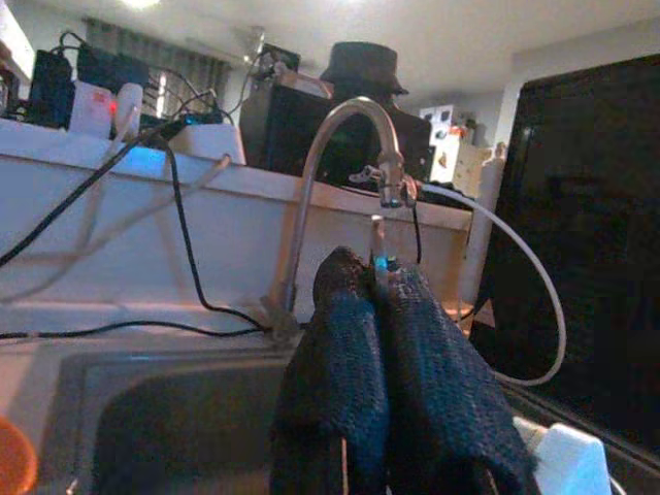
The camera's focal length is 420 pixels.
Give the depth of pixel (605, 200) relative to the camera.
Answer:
It's about 516 millimeters away.
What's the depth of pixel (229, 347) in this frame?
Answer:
That's 549 millimeters.
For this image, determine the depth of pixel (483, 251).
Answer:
It's roughly 656 millimeters from the lens.
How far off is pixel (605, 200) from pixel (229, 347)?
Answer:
Best guess: 513 millimeters.
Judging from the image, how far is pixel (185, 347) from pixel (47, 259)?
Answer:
Looks like 183 millimeters.
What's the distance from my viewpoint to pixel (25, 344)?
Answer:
447 millimeters.
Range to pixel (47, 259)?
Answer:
Its depth is about 466 millimeters.
